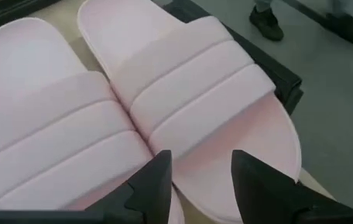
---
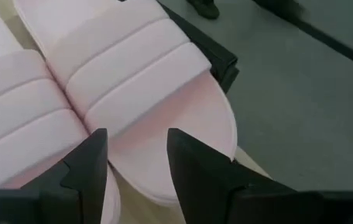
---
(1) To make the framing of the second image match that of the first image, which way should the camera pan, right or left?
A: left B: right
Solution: A
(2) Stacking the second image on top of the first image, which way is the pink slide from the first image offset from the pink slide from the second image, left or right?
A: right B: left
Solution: A
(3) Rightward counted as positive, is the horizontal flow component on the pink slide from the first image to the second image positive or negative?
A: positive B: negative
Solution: B
